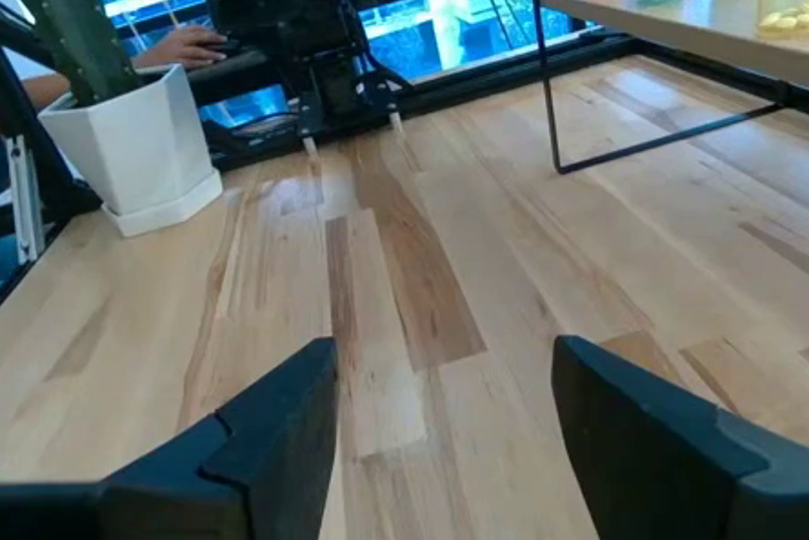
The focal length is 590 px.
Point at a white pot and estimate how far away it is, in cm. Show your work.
Position in the image: (129, 140)
Edges: (114, 100), (156, 228)
Span in pixels = √((156 − 114)² + (228 − 100)²) = 135 px
Physical span ≈ 13.4 cm
Depth = focal length × physical span ÷ span in pixels = 590 × 13.4 ÷ 135 = 58.6 cm
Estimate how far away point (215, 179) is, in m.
0.650
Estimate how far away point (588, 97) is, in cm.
63.6
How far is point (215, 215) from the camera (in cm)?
60.9
